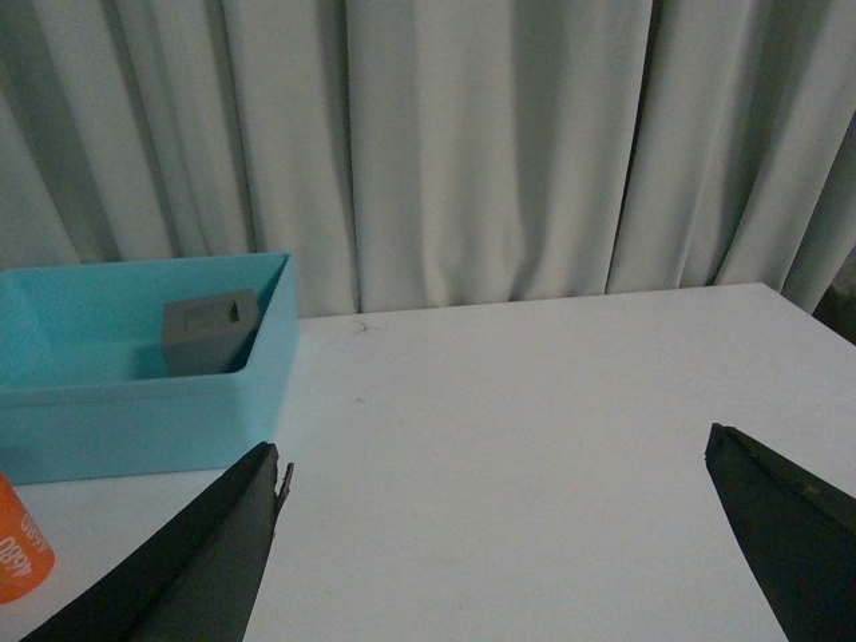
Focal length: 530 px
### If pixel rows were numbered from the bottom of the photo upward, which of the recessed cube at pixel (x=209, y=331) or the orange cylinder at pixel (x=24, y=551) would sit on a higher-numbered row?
the recessed cube

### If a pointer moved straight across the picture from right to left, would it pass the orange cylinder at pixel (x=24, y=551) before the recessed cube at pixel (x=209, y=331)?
no

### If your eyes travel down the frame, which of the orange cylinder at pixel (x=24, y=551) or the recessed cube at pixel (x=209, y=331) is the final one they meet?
the orange cylinder

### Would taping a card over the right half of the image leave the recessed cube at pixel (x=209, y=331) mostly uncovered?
yes

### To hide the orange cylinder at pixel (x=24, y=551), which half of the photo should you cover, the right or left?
left

